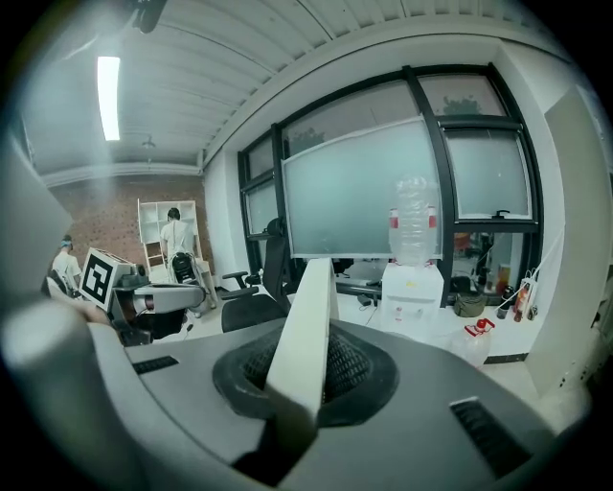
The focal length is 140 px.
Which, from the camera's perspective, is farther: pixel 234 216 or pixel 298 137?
pixel 234 216

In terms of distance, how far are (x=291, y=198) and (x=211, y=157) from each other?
2032 millimetres

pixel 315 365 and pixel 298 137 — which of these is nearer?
pixel 315 365

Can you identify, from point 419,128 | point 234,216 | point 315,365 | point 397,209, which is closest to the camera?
point 315,365

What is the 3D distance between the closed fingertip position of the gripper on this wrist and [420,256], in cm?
75.2

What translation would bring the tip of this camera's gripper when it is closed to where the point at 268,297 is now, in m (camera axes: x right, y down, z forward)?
(-0.379, 0.453, 1.217)

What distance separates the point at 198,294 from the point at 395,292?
2.566 ft

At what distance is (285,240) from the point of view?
1031 mm

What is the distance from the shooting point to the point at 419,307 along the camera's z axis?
58.5 centimetres

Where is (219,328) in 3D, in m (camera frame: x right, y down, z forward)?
(-1.173, 1.097, 1.580)

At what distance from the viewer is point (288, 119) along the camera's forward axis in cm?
149.2

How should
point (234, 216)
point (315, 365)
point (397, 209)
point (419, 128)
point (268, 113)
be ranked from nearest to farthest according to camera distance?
point (315, 365)
point (397, 209)
point (419, 128)
point (268, 113)
point (234, 216)

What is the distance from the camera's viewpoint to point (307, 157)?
4.900 ft

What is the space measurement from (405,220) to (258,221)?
2.039 metres

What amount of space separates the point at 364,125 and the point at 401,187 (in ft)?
3.277

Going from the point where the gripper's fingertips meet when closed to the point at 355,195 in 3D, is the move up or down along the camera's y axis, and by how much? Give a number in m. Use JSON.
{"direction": "up", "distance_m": 0.523}

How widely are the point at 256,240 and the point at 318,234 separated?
1.345 m

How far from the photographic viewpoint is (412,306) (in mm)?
606

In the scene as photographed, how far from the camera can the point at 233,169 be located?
6.955 ft

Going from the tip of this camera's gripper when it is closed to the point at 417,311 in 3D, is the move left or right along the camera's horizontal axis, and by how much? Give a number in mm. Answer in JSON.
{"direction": "right", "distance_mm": 554}

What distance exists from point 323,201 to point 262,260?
161.1 centimetres

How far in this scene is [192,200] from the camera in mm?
2340

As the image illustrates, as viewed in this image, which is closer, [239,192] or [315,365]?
[315,365]

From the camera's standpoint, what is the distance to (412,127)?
846 millimetres

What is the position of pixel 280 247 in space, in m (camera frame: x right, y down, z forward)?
(-0.212, 0.019, 1.057)

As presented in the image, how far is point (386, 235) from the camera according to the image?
46.55 inches

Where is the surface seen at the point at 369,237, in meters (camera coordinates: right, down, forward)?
(0.559, -0.074, 1.279)
